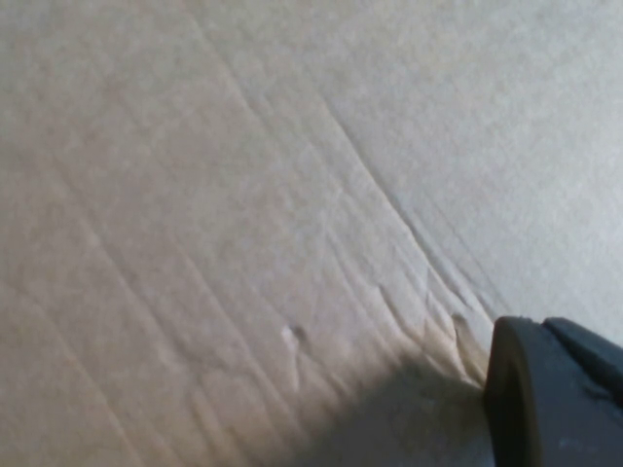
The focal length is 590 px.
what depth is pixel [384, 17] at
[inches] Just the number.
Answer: 4.5
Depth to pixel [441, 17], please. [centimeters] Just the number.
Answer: 11.9
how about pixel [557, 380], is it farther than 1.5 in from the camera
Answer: Yes
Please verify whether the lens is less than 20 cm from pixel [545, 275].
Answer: Yes
